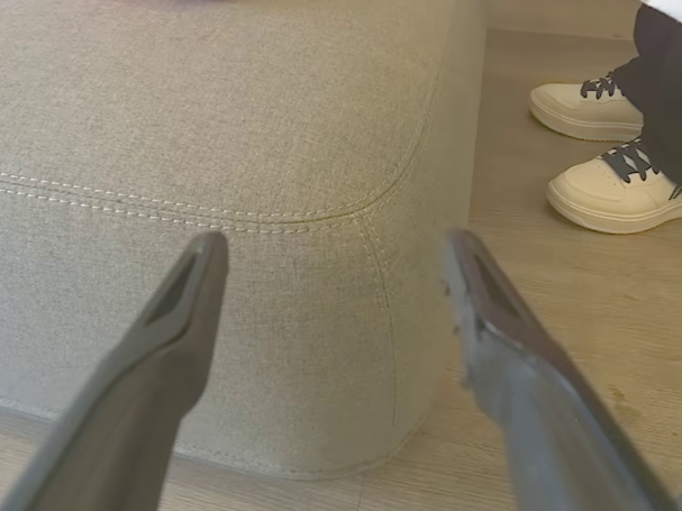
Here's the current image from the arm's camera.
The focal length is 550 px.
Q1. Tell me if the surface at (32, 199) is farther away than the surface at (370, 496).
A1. no

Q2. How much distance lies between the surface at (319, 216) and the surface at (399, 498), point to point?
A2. 13.2 in

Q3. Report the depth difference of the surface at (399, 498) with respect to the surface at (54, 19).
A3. 6.0 in

